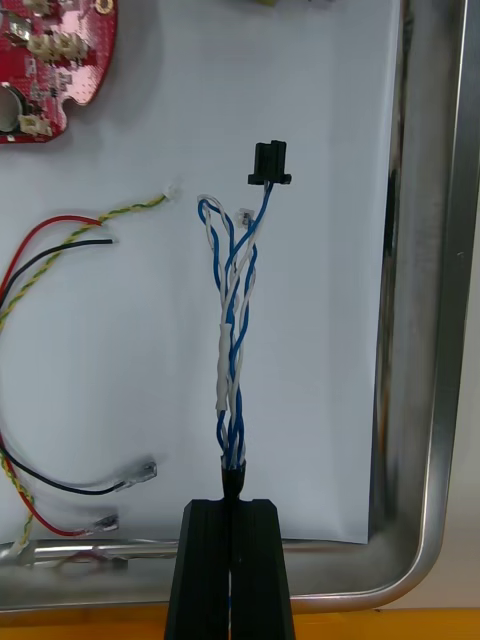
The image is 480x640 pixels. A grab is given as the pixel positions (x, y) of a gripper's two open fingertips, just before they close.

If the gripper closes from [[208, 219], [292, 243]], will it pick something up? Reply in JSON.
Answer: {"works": false, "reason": "misses"}

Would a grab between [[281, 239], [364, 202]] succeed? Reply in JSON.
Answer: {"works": false, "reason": "misses"}

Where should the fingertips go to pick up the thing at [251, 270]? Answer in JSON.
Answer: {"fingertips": [[198, 262], [281, 283]]}

